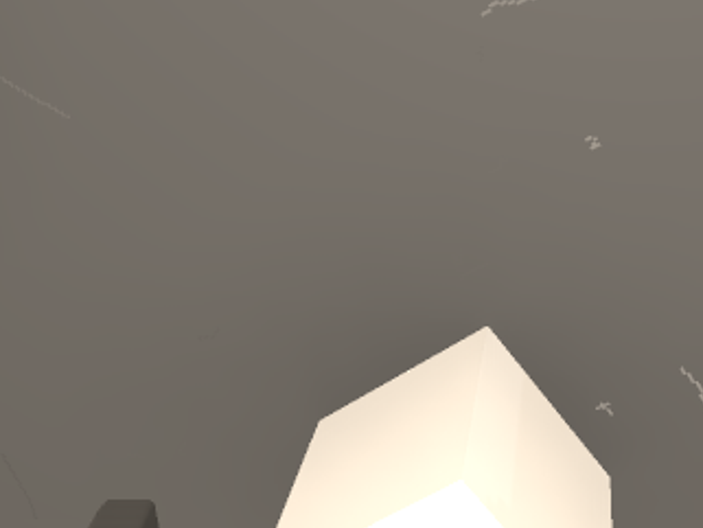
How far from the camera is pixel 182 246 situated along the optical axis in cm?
15.9

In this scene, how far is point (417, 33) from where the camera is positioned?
5.22 inches

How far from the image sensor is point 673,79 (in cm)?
12.7

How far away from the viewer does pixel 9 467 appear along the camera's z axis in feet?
0.627

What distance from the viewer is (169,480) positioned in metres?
0.184
